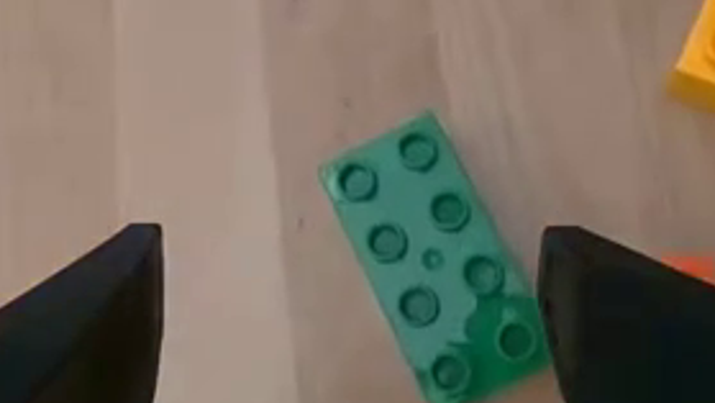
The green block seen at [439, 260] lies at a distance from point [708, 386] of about 12 centimeters.
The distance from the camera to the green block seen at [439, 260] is 19 centimeters.
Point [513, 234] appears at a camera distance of 21 centimeters.
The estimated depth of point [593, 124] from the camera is 21 centimeters.
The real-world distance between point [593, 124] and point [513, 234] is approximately 3 centimeters.
